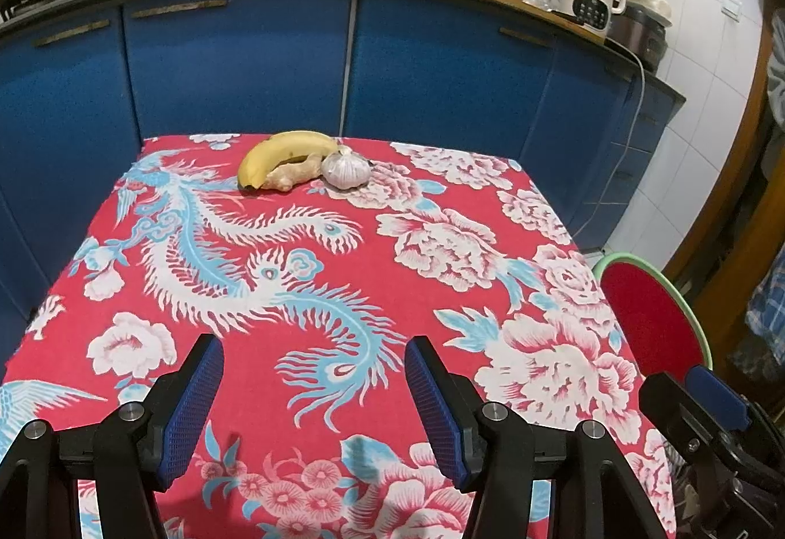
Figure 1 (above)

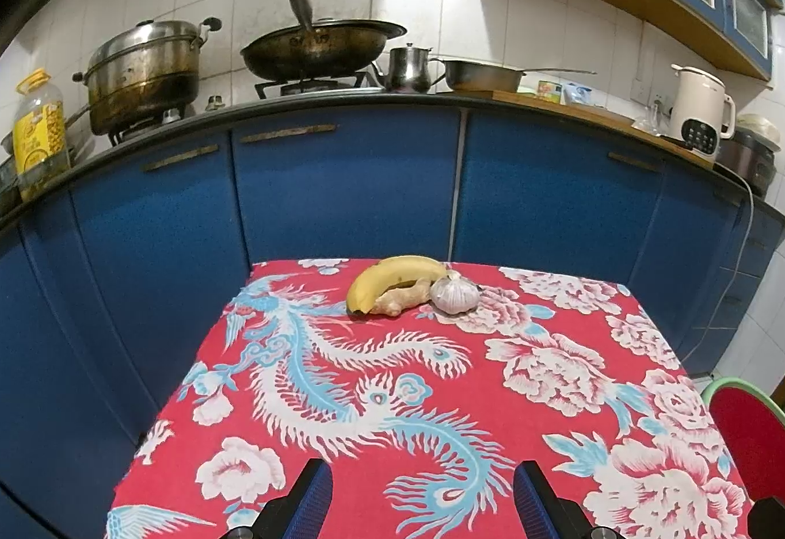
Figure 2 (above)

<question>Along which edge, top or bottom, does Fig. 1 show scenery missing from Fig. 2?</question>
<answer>bottom</answer>
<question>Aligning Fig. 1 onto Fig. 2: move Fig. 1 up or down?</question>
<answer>down</answer>
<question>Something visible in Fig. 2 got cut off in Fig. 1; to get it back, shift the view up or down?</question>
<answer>up</answer>
